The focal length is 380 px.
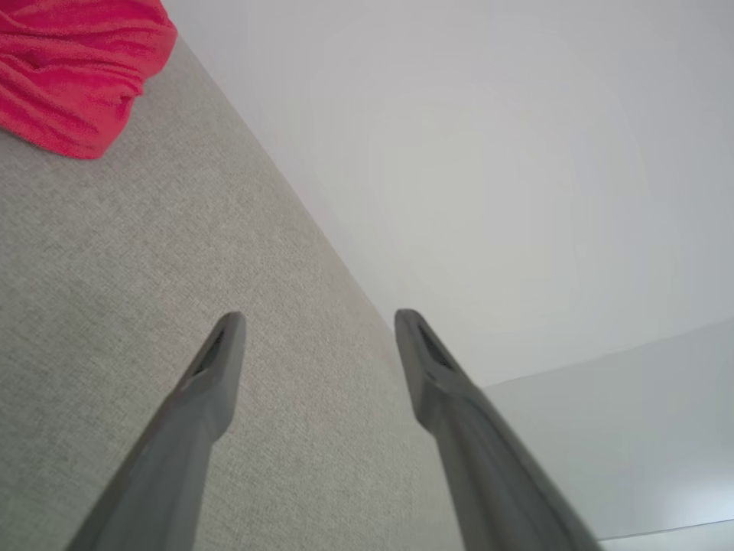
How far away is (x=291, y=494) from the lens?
215mm

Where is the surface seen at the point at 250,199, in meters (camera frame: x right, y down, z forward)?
(-0.095, -0.062, 0.295)

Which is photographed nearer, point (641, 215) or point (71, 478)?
point (71, 478)

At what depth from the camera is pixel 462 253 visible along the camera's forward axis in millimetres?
648

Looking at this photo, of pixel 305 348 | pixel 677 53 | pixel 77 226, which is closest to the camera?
pixel 77 226

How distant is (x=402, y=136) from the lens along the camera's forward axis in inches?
20.51

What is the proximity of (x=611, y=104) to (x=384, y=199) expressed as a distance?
31.1cm

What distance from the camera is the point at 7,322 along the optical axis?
0.12 metres

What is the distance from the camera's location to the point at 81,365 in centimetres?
14.0

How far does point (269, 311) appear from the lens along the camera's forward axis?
10.11 inches

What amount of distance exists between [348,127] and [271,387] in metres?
0.39

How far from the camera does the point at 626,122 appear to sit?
20.25 inches

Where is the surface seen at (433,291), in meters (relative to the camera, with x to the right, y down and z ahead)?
(0.116, 0.029, 0.700)

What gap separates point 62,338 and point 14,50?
126 millimetres

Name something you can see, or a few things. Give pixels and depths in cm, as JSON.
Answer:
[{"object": "garment", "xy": [27, 70], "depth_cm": 14.2}]

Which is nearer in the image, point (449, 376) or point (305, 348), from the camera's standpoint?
point (449, 376)

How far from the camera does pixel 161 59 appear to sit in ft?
0.71

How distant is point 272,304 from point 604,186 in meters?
0.53
